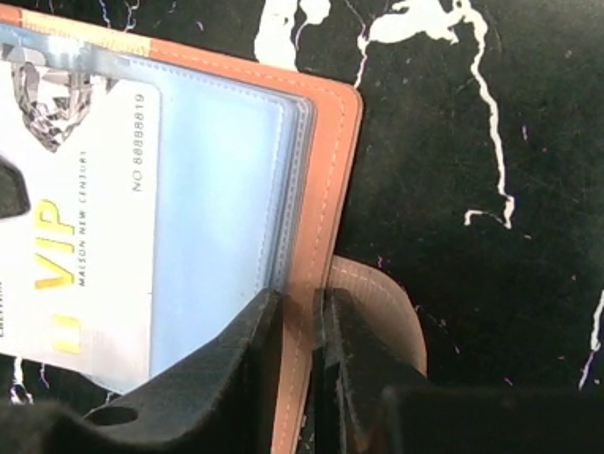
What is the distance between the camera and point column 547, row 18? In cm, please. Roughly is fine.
Close to 12cm.
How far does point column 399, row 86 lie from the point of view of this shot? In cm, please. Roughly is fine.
Maybe 13cm.
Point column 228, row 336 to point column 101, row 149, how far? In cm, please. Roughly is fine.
Estimated: 8cm.
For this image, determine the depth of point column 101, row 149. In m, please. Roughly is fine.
I'd say 0.16m.
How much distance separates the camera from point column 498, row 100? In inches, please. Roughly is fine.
Depth: 5in.
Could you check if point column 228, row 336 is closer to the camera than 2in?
No.
